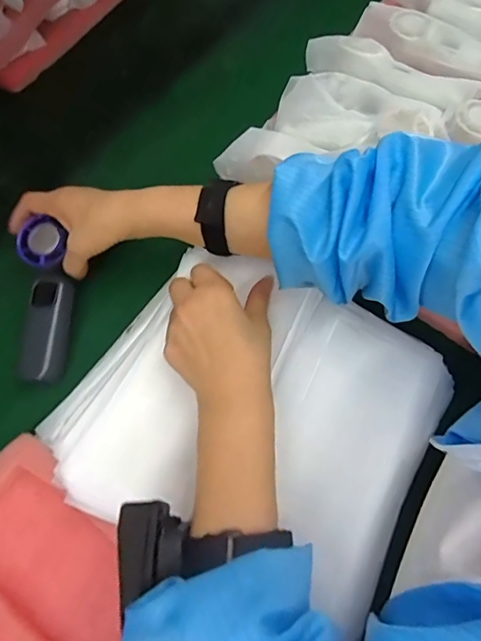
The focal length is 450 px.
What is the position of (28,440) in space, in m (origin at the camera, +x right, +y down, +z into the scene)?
(-0.172, 0.093, 0.414)

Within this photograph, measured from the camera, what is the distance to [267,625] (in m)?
0.254

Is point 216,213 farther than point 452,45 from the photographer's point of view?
No

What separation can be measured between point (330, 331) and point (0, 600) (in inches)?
12.50

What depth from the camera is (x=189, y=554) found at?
295mm

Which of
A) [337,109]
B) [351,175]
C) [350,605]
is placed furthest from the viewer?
[337,109]

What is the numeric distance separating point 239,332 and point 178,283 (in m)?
0.086

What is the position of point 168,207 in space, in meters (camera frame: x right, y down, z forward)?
(-0.059, -0.098, 0.376)

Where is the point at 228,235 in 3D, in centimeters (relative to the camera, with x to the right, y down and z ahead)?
(-0.8, -7.4, 37.2)

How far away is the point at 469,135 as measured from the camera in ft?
1.409

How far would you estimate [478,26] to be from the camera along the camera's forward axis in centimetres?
47.8

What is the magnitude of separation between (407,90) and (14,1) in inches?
17.20

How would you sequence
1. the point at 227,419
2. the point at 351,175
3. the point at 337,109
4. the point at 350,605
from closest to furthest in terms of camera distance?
1. the point at 351,175
2. the point at 227,419
3. the point at 350,605
4. the point at 337,109

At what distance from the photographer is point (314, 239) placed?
0.309 m

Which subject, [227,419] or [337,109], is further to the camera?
[337,109]

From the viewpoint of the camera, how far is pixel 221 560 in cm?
28.5

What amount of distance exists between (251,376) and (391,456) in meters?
0.160

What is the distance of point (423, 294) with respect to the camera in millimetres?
326

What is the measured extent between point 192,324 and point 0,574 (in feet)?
0.749

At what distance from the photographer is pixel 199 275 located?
383mm

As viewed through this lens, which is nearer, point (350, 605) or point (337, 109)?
point (350, 605)

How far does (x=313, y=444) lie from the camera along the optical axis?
1.352ft

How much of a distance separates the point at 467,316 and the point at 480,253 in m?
0.060
